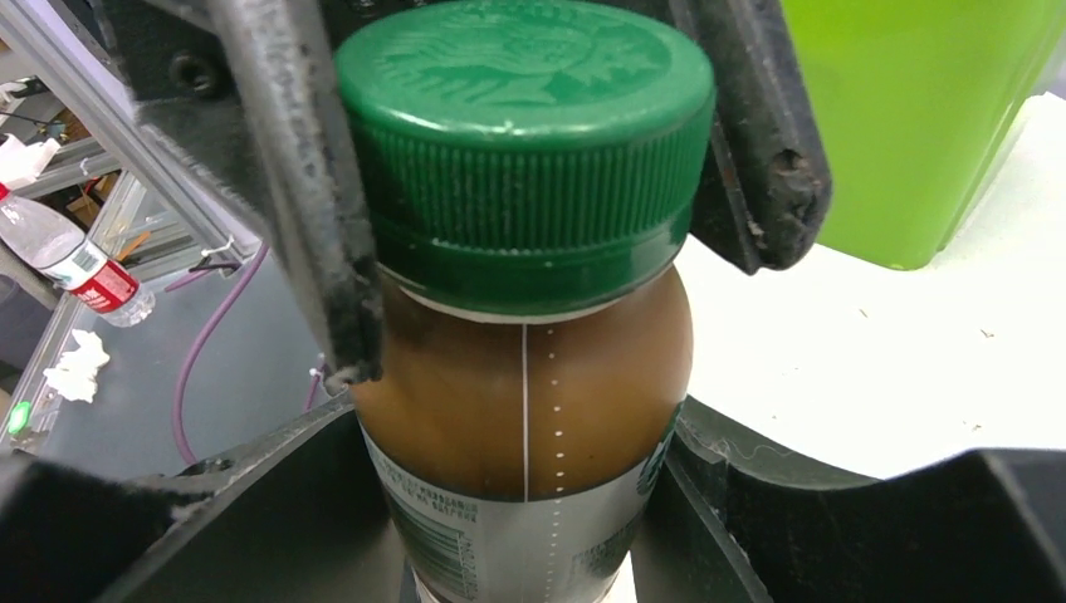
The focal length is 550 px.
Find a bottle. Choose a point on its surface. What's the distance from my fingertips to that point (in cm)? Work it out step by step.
Where the fingertips would meet: at (518, 367), depth: about 14.9 cm
Bottle: at (45, 239), depth: about 64.4 cm
Ahead = object depth - fingertip depth = 64.4 - 14.9 = 49.5 cm
Right of the fingertips: about -57.5 cm
Down from the fingertips: about -9.2 cm
Total distance = sqrt(ahead^2 + right^2 + down^2) = sqrt(49.5^2 + (-57.5)^2 + (-9.2)^2) = 76.4 cm
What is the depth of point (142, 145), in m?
0.649
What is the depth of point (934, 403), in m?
0.433
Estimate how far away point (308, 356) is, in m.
0.630
